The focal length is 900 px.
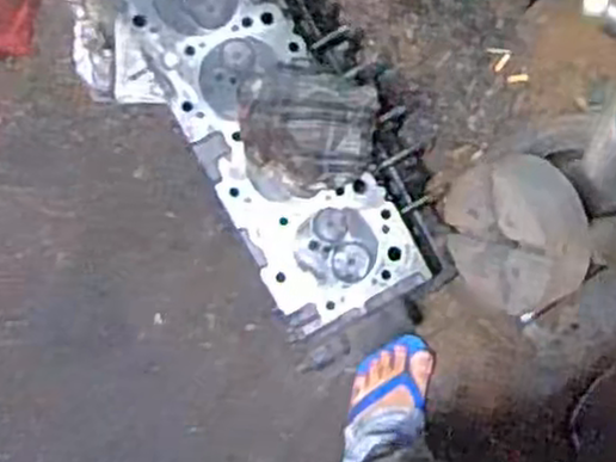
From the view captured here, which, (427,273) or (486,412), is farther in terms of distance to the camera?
(486,412)

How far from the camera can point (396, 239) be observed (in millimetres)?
1205

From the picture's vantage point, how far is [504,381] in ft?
4.467

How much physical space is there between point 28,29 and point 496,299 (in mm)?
843

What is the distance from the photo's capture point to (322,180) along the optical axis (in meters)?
1.208

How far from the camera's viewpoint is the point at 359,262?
1202 mm

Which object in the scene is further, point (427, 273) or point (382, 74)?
point (382, 74)

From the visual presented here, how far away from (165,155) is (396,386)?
1.608 ft

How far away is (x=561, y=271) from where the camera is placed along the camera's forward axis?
1.082 m

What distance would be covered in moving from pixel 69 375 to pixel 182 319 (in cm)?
19.3

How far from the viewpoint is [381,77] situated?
53.59 inches

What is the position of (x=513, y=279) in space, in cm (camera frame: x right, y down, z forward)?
(26.7, 6.3, 112.1)

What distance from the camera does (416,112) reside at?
138.0 centimetres

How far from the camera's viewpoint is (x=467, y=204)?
1149mm

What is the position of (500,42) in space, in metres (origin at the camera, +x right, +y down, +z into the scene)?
(0.298, -0.287, 1.336)

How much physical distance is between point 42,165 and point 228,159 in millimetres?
370

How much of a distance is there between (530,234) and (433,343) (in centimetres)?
33.7

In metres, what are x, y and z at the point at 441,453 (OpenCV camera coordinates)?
(0.209, 0.340, 1.354)

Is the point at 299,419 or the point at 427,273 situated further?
the point at 299,419

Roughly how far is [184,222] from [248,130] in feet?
0.823

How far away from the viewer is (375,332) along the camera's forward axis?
50.01 inches
